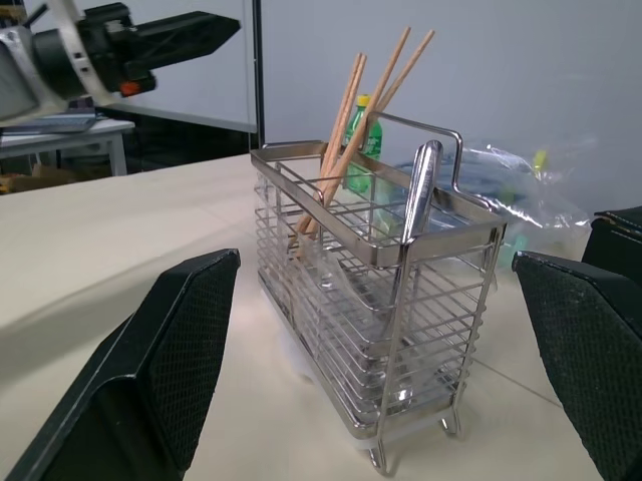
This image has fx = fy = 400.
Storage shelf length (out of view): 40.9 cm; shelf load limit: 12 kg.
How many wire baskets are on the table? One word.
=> One
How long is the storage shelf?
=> It is 40.9 cm long.
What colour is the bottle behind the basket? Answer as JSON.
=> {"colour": "green"}
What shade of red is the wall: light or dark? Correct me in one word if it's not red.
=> Grey
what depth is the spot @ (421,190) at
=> 0.234 m
